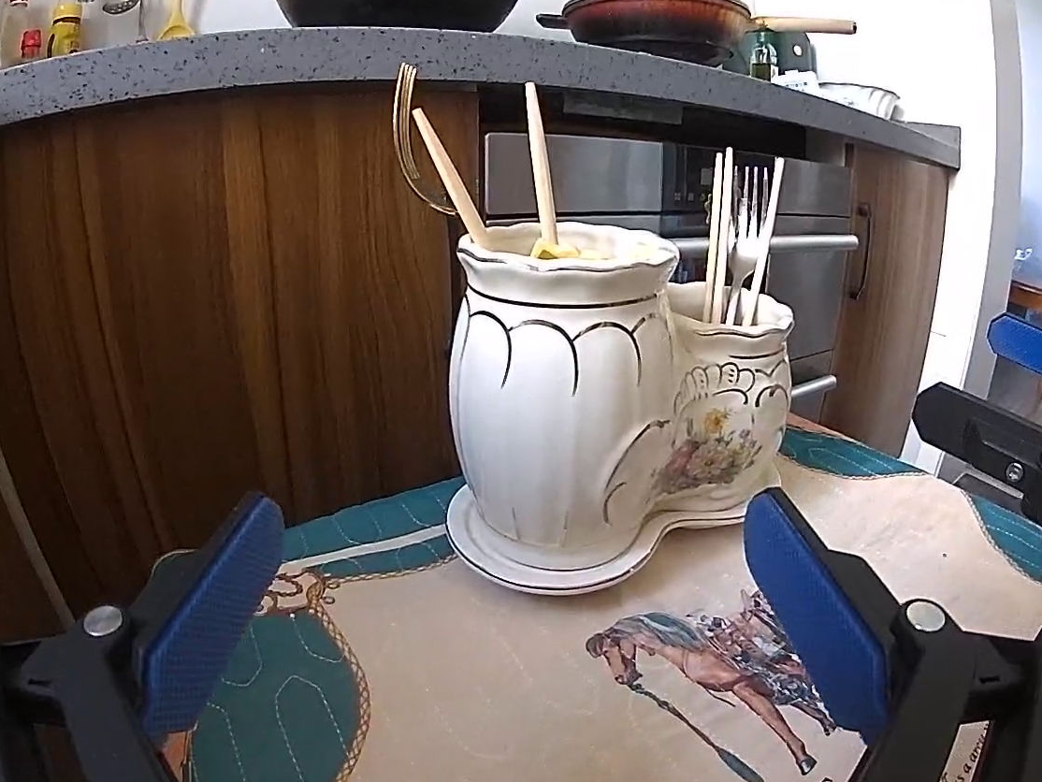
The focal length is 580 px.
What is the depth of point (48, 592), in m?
0.383
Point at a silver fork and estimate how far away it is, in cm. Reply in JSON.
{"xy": [746, 231], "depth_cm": 30.3}
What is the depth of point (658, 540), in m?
0.248
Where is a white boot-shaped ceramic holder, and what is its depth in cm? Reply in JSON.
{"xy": [611, 417], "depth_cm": 19.8}
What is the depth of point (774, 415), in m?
0.246
